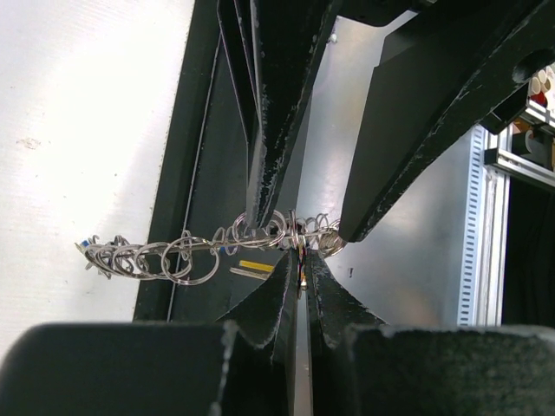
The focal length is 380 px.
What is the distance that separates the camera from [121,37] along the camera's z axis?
395mm

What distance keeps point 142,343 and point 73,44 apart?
1.387 feet

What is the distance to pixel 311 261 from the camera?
0.414 feet

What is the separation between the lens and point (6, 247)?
0.341 meters

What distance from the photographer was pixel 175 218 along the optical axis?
1.333 ft

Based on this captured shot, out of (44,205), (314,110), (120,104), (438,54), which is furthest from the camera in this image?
(314,110)

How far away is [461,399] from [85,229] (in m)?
0.392

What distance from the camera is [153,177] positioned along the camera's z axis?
0.399 metres

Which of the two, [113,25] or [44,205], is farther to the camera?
[113,25]

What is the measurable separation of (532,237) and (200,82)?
0.869 metres

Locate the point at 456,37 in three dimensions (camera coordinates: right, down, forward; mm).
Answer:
(44, -42, 89)

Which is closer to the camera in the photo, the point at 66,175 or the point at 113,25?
the point at 66,175

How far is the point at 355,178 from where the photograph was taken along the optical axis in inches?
5.17

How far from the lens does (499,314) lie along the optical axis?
2.130 feet

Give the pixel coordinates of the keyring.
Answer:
(188, 256)

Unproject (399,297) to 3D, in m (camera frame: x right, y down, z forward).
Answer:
(0.181, 0.133, 0.542)

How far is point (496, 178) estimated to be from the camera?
670 mm

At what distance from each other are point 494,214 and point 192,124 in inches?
22.00
